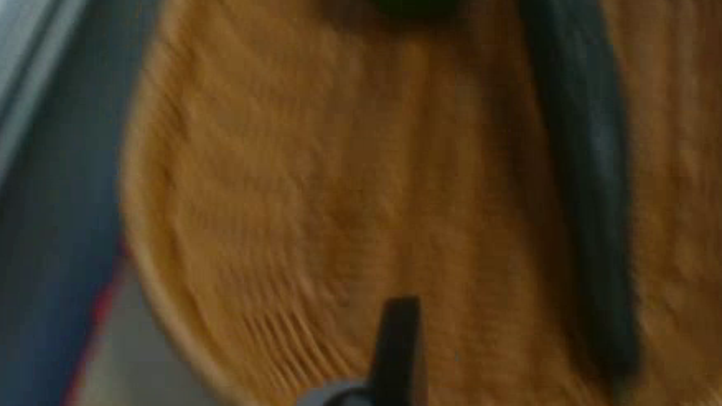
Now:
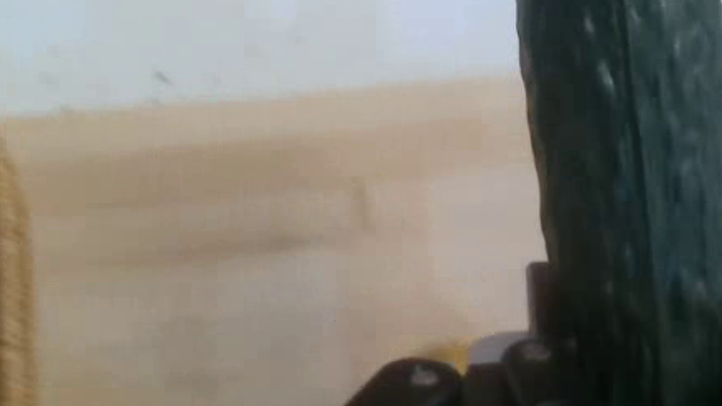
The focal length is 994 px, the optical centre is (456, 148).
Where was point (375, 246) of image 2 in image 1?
out of view
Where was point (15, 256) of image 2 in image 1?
out of view
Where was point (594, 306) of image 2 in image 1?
out of view
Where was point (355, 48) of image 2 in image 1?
out of view
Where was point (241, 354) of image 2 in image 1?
out of view
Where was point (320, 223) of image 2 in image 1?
out of view
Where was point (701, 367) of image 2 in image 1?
out of view
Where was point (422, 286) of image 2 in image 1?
out of view
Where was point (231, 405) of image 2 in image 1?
out of view
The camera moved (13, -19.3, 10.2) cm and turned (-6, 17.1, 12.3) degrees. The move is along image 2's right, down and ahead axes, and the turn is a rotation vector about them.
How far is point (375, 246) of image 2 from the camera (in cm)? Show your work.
Match in image 1: out of view, so can't triangulate
Estimated depth ≈ 39.9 cm
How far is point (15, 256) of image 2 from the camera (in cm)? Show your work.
Match in image 1: out of view, so can't triangulate
Estimated depth ≈ 30.6 cm
